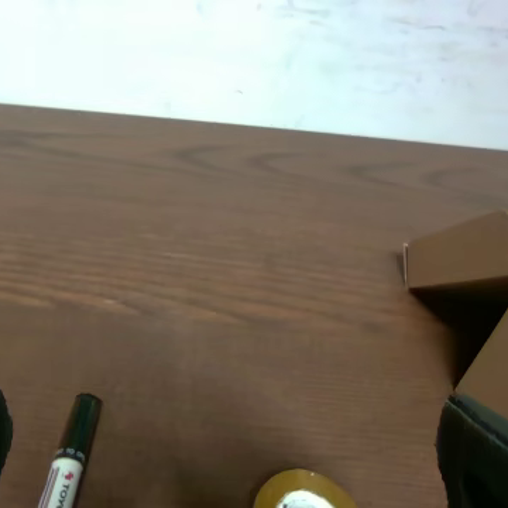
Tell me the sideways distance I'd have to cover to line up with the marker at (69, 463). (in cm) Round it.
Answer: 7 cm to the left
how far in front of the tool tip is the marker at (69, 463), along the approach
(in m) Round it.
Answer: 0.09 m
